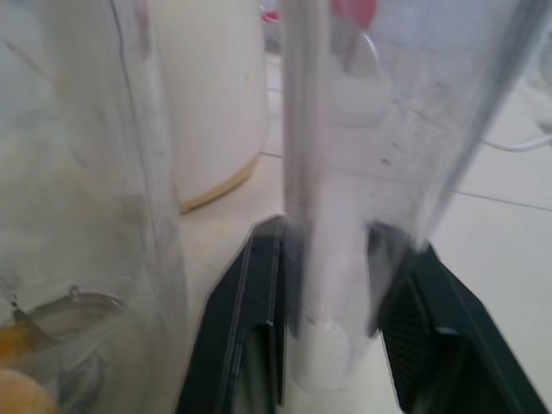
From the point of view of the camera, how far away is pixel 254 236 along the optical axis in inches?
3.10

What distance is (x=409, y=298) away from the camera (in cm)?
6.7

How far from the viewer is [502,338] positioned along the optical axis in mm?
63

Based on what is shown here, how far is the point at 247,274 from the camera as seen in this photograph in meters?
0.067

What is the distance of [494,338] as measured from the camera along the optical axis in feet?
0.205

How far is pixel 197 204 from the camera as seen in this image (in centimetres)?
19.8

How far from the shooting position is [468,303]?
0.067 m

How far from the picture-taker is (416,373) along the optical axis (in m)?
0.066

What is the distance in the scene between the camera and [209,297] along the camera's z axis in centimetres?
6.5
